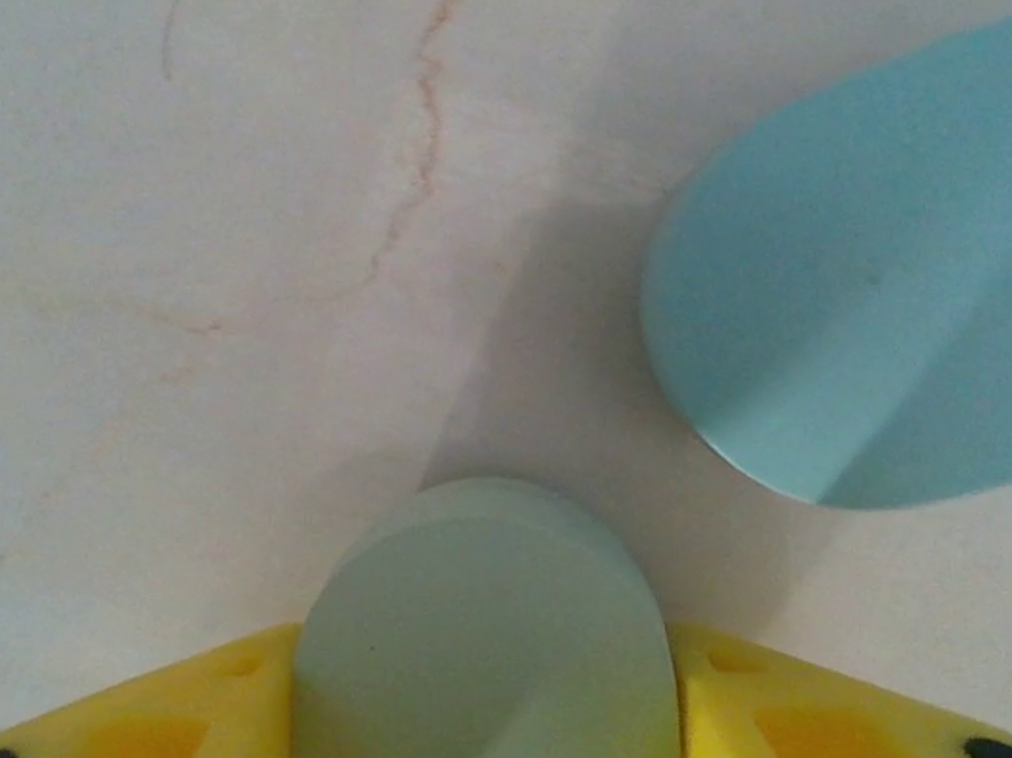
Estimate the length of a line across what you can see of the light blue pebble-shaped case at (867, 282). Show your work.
Physical size ≈ 3.9 cm
Edges: (867, 70), (867, 508)
Apparent size = 508 - 70 = 438 px
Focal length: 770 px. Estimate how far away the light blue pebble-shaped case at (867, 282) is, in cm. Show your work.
Depth = focal length * physical size / apparent size = 770 * 3.9 / 438 = 6.9 cm
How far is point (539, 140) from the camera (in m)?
0.092
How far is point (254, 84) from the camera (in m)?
0.095
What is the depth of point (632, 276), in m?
0.093
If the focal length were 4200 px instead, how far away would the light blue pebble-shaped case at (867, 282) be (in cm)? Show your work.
Depth = focal length * physical size / apparent size = 4200 * 3.9 / 438 = 37.4 cm
